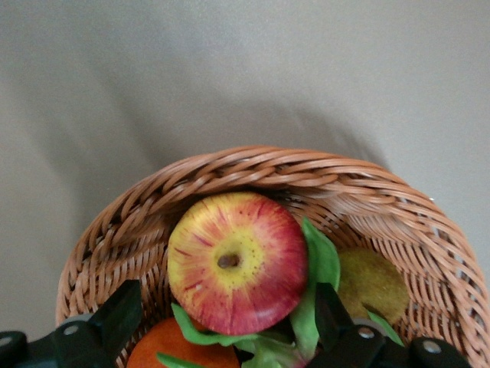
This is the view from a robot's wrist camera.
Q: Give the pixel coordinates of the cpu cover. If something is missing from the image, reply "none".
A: none
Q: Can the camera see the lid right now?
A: no
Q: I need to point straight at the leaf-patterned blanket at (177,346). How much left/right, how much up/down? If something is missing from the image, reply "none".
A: none
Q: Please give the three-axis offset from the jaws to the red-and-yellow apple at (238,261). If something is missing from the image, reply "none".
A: right: 0.6 cm, up: 3.1 cm, back: 2.6 cm
